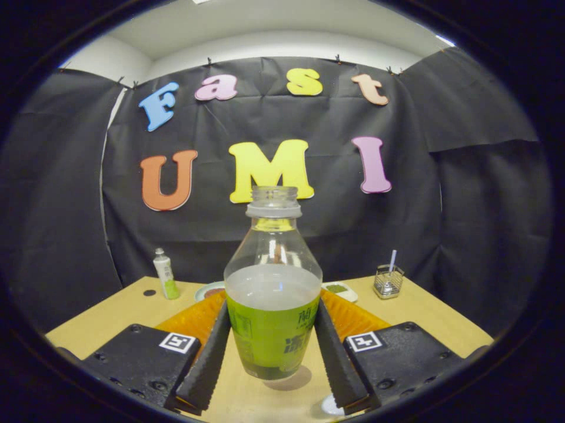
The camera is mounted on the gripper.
The nearer to the camera, of the surface at (319, 111) and the wooden table at (134, 305), is the wooden table at (134, 305).
Along the camera's viewing axis, the surface at (389, 166) is 0.761 m out.
The camera sees the orange ribbed mat at (188, 321) at a depth of 0.085 m.
